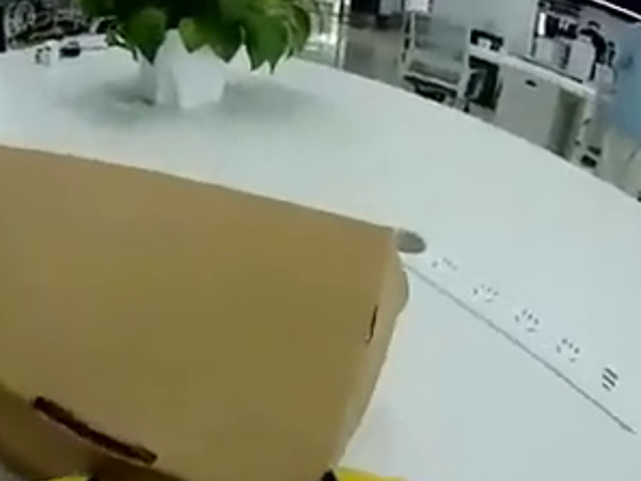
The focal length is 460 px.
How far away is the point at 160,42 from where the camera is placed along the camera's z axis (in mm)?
512

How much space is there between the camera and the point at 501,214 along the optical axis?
49.2 cm

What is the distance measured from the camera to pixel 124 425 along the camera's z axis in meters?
0.101

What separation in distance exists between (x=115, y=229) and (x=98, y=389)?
0.283 ft

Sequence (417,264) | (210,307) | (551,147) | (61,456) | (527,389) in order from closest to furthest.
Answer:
1. (61,456)
2. (210,307)
3. (527,389)
4. (417,264)
5. (551,147)

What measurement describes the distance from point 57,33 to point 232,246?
631.6 centimetres

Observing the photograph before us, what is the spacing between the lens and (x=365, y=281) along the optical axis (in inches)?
6.83

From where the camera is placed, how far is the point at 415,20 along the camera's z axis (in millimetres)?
3076

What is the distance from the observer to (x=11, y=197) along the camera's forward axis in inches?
7.50

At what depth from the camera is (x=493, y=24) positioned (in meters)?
4.734

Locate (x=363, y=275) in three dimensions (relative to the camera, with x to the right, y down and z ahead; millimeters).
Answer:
(17, 13, 176)

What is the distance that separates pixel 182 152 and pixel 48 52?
839mm

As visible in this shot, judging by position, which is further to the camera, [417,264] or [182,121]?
[182,121]

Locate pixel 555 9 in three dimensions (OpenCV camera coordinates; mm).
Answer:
(3323, -3042, 4933)

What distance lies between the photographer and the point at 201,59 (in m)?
0.633

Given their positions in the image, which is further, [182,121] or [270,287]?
[182,121]

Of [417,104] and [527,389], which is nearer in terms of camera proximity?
[527,389]

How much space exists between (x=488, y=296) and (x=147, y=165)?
0.365 metres

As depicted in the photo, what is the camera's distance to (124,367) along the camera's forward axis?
4.66 inches

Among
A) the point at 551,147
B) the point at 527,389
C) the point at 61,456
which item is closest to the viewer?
the point at 61,456

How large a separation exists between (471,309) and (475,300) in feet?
0.043

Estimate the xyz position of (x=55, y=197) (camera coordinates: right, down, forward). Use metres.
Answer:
(-0.128, -0.024, 0.195)

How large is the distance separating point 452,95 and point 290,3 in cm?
274.4
